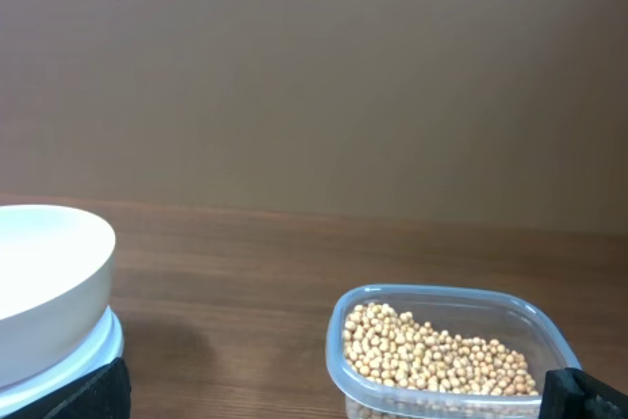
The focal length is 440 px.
Input: Align with the white bowl at (12, 261): left or right?
Output: Left, as far as I can tell.
Input: I want to know how far the white bowl at (12, 261) is from the camera.
Output: The white bowl at (12, 261) sits about 35.4 cm away.
